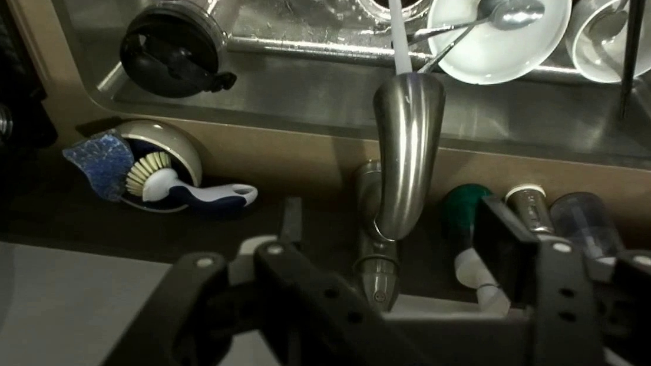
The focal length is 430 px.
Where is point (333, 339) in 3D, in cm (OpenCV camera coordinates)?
(0.2, 3.0, 8.3)

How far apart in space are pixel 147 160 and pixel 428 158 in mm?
358

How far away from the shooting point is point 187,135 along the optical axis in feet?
1.767

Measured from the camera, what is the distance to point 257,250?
0.121 m

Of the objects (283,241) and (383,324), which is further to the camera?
(283,241)

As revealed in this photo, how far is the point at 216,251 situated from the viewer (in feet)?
1.868

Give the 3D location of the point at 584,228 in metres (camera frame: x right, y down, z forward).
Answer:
(0.308, 0.054, 0.526)

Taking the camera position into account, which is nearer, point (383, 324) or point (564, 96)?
point (383, 324)

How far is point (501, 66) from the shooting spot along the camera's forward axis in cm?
58.8

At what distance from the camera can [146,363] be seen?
0.264 feet

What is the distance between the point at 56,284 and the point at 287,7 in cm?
47.8

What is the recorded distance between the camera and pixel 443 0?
54.5 cm

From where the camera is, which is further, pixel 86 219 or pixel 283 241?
pixel 86 219

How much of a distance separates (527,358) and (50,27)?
0.538m

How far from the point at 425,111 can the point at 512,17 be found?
34.7 centimetres

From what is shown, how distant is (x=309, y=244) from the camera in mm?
582

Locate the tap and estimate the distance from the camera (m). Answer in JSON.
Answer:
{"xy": [410, 144], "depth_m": 0.292}

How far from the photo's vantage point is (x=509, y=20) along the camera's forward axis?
55.2cm
